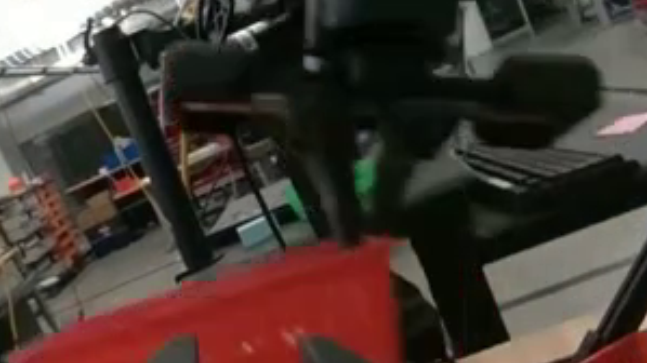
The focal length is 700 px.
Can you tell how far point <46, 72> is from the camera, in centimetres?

493.9 cm

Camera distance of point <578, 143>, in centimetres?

112.5 cm

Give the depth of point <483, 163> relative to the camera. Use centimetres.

117.5 cm

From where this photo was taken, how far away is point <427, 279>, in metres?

1.051 m

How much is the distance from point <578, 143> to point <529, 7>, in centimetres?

396.6 cm

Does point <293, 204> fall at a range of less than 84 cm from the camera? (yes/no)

no

